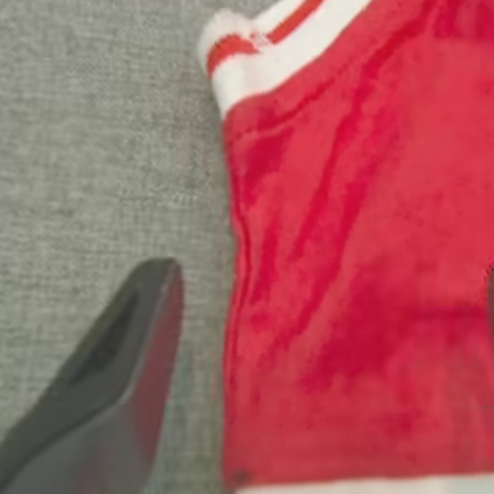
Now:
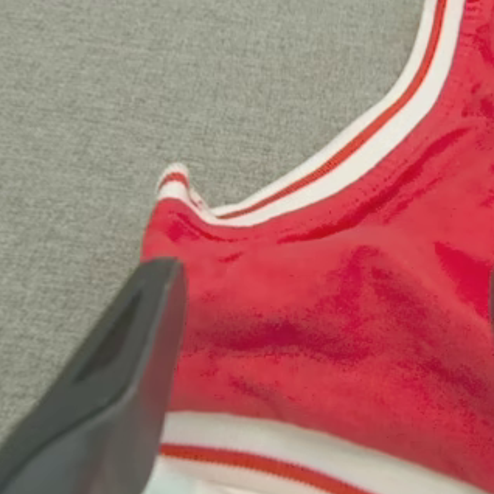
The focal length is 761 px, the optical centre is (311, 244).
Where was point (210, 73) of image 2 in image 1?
out of view
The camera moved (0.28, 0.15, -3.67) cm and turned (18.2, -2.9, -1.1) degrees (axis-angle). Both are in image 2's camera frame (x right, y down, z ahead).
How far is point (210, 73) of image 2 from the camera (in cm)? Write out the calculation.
Match in image 1: out of view, so can't triangulate
Depth by eye ≈ 24.8 cm
